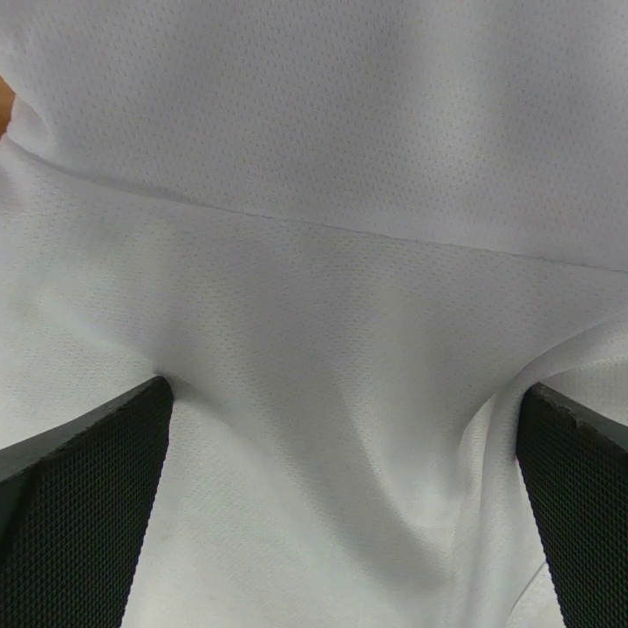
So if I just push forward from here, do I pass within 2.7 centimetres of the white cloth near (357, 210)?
No.

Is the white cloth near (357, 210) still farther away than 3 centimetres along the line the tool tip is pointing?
No.

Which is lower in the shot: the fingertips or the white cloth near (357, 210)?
The fingertips.

